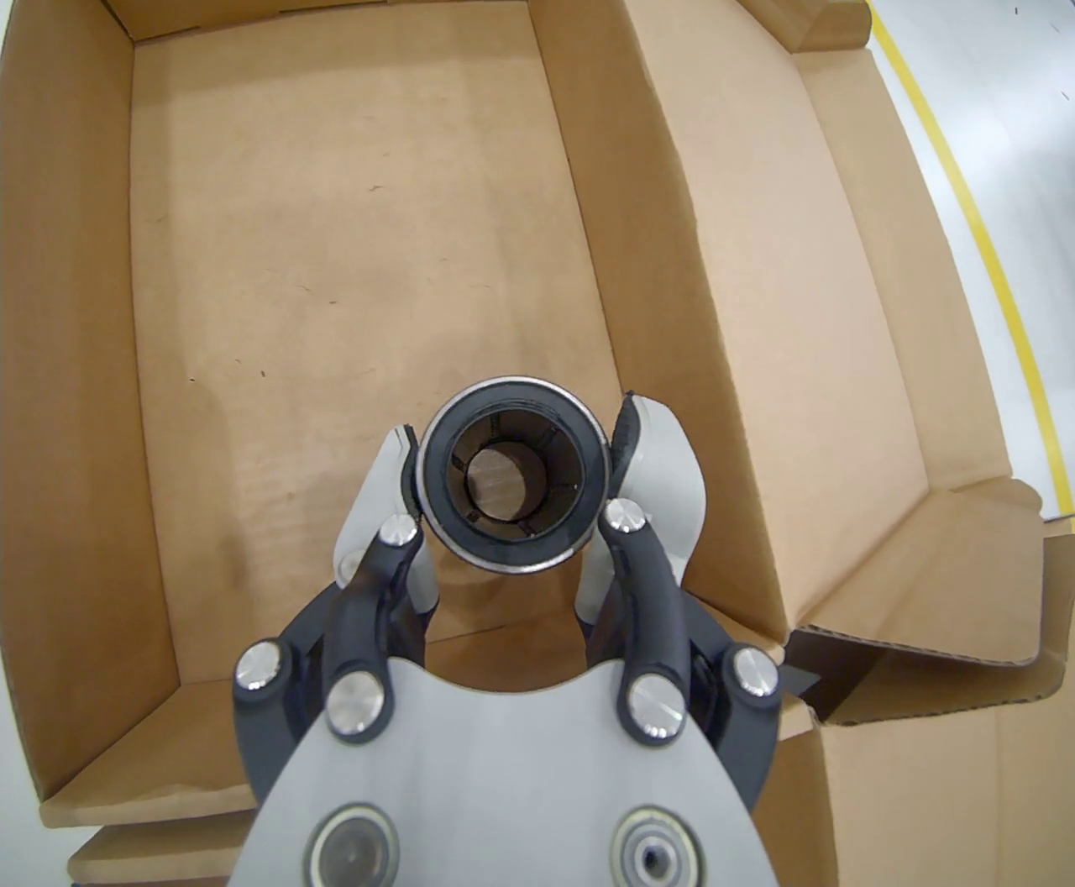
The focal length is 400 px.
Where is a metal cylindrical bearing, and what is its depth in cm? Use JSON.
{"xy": [512, 543], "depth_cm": 10.1}
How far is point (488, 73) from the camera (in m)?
0.19
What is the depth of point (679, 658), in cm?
6.4
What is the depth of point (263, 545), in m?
0.16
